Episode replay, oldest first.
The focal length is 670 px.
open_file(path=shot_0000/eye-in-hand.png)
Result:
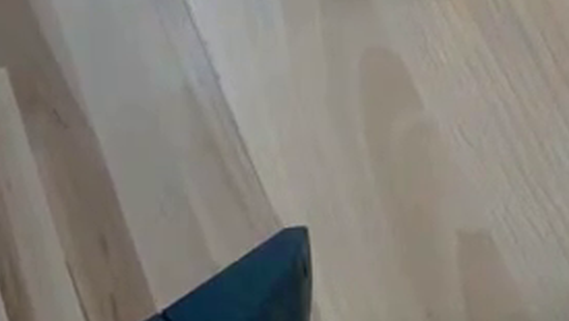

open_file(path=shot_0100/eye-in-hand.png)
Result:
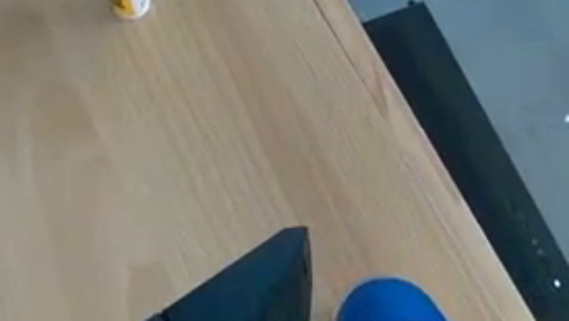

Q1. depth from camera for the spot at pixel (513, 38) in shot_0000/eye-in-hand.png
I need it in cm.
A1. 29.3

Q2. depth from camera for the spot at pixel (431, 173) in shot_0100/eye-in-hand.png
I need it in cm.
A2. 30.4

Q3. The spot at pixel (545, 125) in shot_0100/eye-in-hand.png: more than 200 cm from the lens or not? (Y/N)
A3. N

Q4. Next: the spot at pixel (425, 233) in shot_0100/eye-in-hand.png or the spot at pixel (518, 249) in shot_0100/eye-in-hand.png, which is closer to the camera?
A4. spot at pixel (425, 233) in shot_0100/eye-in-hand.png

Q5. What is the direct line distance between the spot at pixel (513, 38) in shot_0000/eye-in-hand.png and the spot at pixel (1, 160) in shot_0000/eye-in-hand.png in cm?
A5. 34.9

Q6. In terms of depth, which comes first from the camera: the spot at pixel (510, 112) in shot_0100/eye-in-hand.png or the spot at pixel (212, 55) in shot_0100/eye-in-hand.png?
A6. spot at pixel (212, 55) in shot_0100/eye-in-hand.png

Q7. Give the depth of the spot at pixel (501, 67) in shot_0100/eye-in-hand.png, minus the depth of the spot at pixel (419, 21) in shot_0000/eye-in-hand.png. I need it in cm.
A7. 105.5

